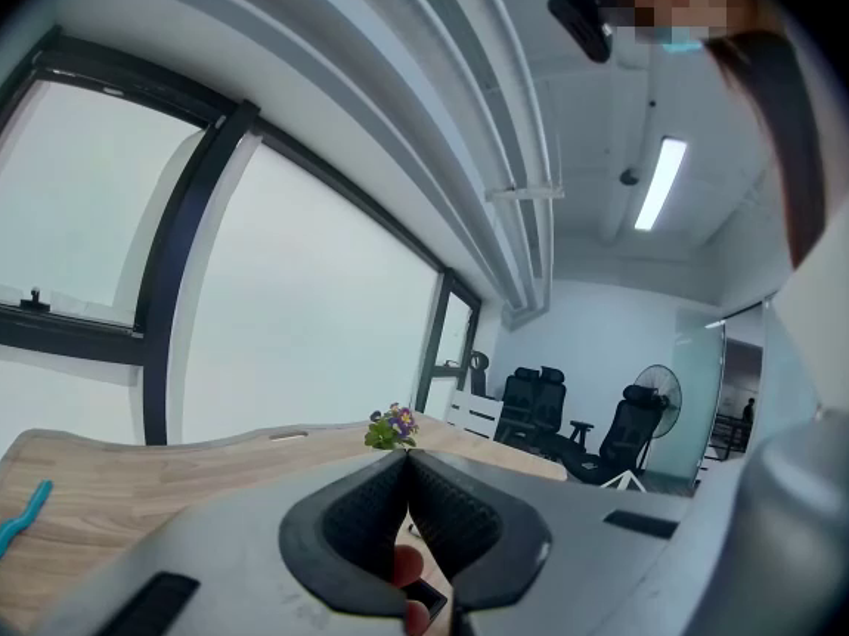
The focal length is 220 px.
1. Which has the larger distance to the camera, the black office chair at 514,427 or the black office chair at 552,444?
the black office chair at 552,444
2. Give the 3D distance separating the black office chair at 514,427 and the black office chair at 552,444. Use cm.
91.3 centimeters
